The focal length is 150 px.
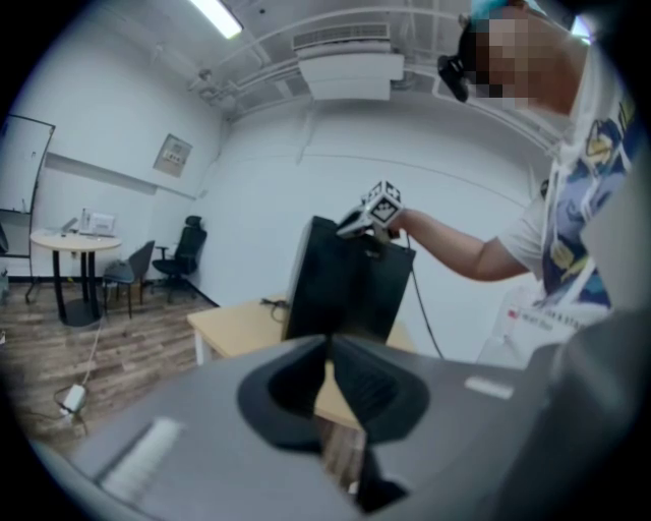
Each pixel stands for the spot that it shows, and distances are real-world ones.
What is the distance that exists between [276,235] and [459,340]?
202.2 centimetres

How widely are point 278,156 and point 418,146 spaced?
1567 millimetres

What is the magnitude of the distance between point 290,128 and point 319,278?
214.7cm

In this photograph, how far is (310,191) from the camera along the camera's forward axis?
146.1 centimetres

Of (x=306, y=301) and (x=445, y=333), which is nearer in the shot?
(x=306, y=301)

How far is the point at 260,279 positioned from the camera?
159.9cm

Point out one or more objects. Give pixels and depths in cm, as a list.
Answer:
- fridge [346,285]: 48.1 cm

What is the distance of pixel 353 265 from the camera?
47.8cm

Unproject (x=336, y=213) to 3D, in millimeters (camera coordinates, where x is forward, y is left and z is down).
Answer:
(1376, -86, -435)

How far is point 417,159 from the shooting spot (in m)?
1.165

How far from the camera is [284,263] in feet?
4.972

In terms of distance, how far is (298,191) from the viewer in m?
1.503

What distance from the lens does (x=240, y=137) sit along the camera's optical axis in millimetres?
1883

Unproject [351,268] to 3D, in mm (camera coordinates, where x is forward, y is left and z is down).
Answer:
(478, -78, 25)

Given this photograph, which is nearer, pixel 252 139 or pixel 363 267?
pixel 363 267

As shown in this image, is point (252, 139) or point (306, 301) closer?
point (306, 301)

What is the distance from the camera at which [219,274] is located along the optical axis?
1.820m

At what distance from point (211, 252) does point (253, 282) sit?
94.3 cm
